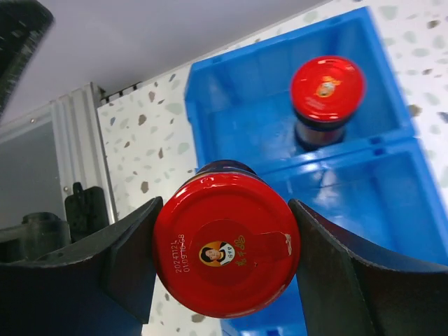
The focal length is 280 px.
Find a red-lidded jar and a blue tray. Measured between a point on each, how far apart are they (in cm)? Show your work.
Red-lidded jar: pixel (226, 241), depth ≈ 11.1 cm
Blue tray: pixel (240, 111), depth ≈ 41.8 cm
Difference in the image plane ≈ 12.1 cm
Depth difference = 41.8 − 11.1 = 30.7 cm
Total distance = √(difference in the image plane² + depth difference²) = √(12.1² + 30.7²) = 33.0 cm
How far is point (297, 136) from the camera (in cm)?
37.1
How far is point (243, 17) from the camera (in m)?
0.45
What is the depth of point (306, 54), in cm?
33.2
